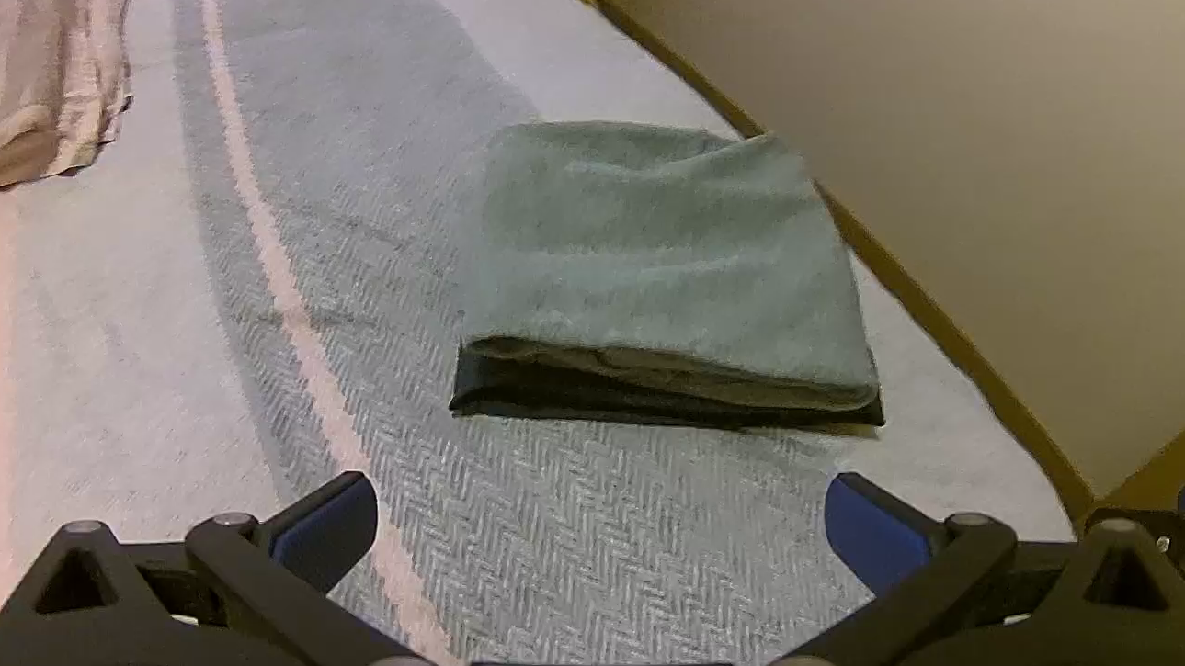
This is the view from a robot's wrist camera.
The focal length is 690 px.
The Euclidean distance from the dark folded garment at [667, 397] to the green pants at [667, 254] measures 10.7 centimeters.
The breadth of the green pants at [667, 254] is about 29.7 centimeters.
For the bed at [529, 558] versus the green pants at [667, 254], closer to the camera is the bed.
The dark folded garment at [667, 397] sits 47.3 centimeters from the camera.
